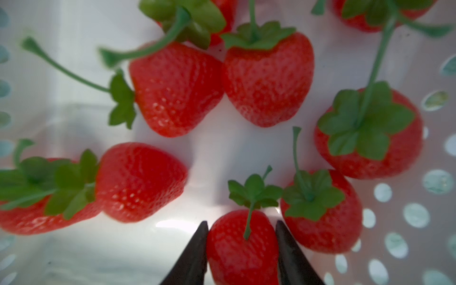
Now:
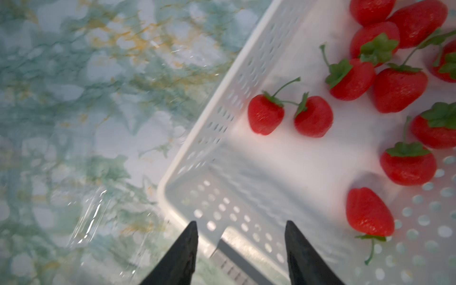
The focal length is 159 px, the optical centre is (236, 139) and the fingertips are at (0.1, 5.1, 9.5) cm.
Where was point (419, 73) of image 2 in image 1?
[290, 42]
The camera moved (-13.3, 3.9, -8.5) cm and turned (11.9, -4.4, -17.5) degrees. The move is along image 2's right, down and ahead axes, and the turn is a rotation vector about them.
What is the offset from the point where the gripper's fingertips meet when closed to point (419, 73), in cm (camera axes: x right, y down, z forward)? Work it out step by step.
Same point in image 1: (290, 42)
Lens distortion: small
Without the rotation = (290, 42) rotated by (-11.9, 4.4, 17.5) degrees = (319, 100)
Parallax in x = 319 - 419 = -100 px
Pixels from centre = 319 - 236 = 83 px
Depth = (focal length * move right - pixels from centre * move ahead) / parallax = (159 * (-13.3) - 83 * (-8.5)) / (-100) = (-2114.7 - (-705.5)) / (-100) = -1409.2 / (-100) = 14.1 cm
Right of the camera ~ 16.2 cm
Down from the camera ~ -5.4 cm
From the fingertips = (right, down, depth) - fingertips = (16.2, -5.4, 14.1) - (0.1, 5.1, 9.5) = (16.1, -10.5, 4.6) cm
Between the fingers? no
